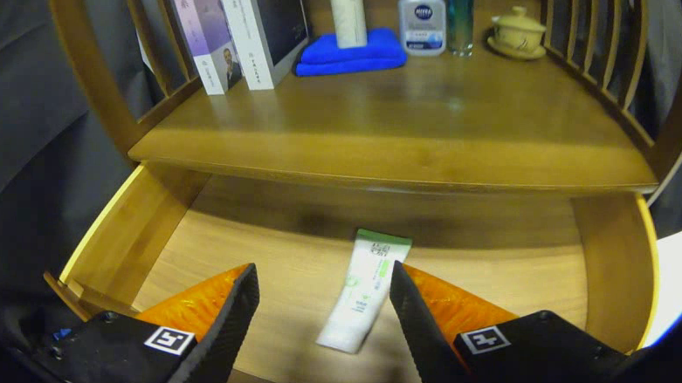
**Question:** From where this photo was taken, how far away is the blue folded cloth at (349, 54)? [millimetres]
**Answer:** The distance between the lens and the blue folded cloth at (349, 54) is 302 mm.

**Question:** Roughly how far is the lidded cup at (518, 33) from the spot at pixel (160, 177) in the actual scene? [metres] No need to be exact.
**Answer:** The spot at pixel (160, 177) lies at a distance from the lidded cup at (518, 33) of about 0.50 m.

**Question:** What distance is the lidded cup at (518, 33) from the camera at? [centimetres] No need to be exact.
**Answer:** The lidded cup at (518, 33) is at a depth of 27 cm.

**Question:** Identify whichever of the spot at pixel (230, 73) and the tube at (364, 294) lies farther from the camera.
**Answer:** Comparing how far the spot at pixel (230, 73) and the tube at (364, 294) are from the camera, the farther is the spot at pixel (230, 73).

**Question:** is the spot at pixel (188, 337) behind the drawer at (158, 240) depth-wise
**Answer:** No

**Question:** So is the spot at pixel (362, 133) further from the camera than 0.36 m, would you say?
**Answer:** No

